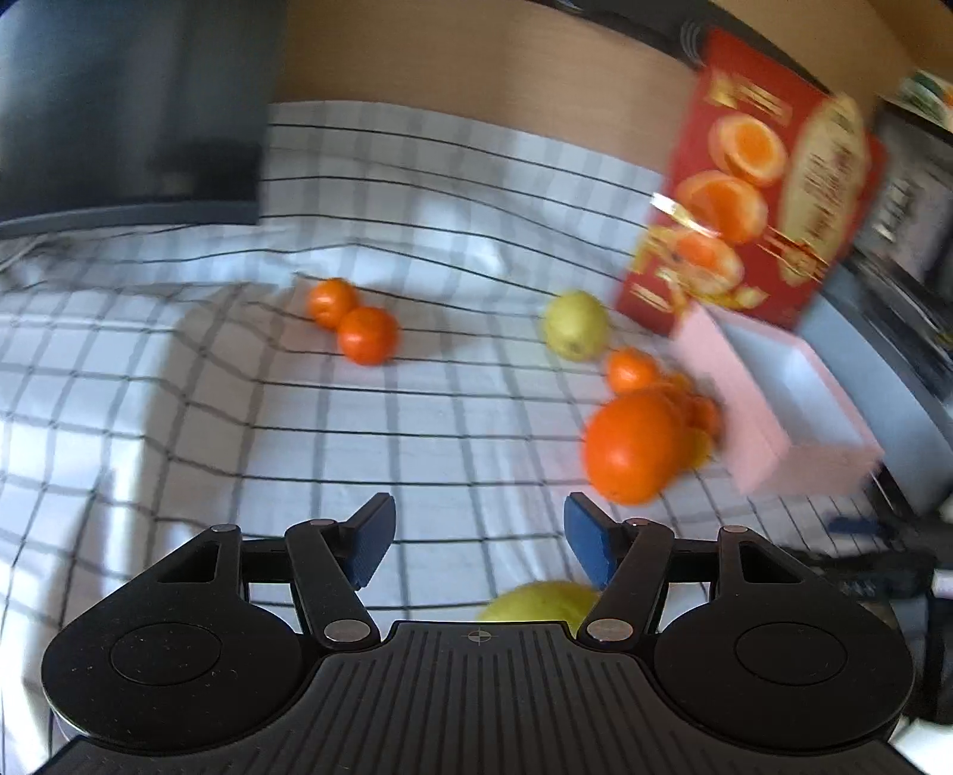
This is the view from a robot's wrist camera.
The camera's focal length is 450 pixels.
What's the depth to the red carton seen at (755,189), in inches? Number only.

13.7

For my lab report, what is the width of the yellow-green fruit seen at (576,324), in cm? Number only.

6.2

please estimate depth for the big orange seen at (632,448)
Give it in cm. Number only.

24.9

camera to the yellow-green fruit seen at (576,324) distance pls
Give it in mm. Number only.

354

